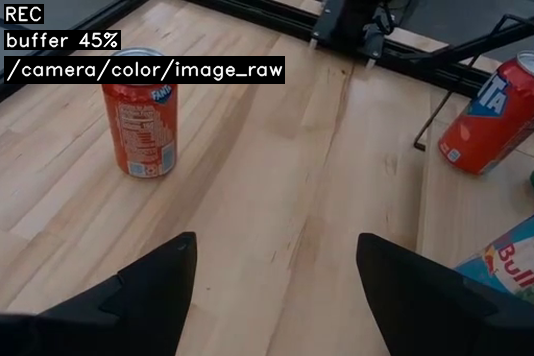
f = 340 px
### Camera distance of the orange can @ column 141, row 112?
28.8 cm, roughly.

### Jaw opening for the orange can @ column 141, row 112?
Just about 6.1 cm.

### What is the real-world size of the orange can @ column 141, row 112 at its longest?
My estimate is 12.5 cm.

